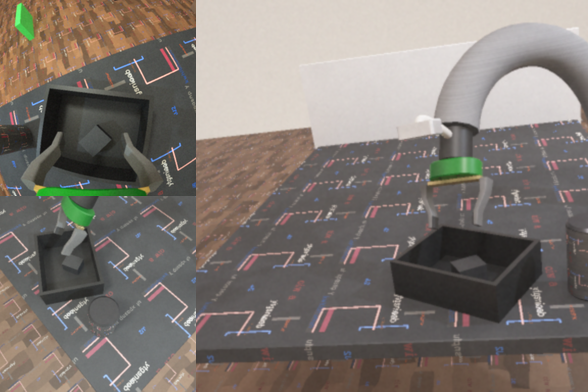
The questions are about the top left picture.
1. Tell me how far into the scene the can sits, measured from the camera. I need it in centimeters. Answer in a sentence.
The camera's distance to the can comes out to 18.0 centimetres.
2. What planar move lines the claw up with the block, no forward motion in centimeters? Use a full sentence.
The lateral and vertical move bringing the gripper in line with the block is 0.4 centimetres to the right and 5.5 centimetres down.
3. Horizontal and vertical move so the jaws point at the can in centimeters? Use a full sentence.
To aim the arm at the can, jog it 16.8 centimetres to the left and 4.1 centimetres down.
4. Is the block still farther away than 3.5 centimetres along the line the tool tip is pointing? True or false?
true
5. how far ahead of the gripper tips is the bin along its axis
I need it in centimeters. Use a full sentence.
To be level with the bin, the gripper must still advance 10.5 centimetres.
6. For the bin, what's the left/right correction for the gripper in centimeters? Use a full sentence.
The side offset from the fingertips to the bin works out to 2.0 centimetres to the left.
